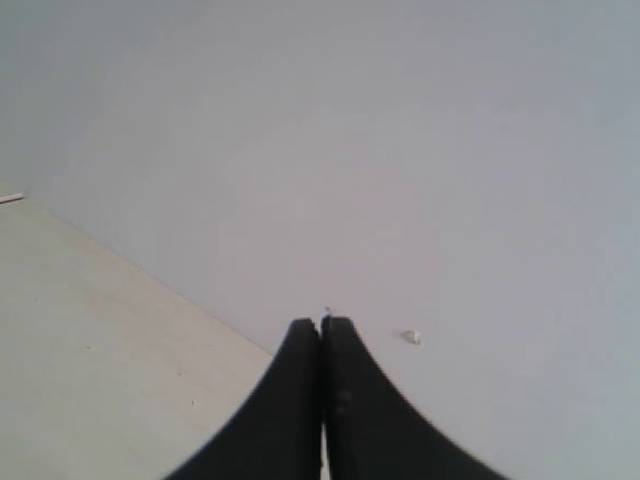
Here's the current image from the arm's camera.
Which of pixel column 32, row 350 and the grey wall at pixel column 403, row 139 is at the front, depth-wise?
Looks like pixel column 32, row 350.

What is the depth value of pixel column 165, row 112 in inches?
That's 25.8 inches.

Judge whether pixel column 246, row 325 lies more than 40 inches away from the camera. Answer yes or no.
no

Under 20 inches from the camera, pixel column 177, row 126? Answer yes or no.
no

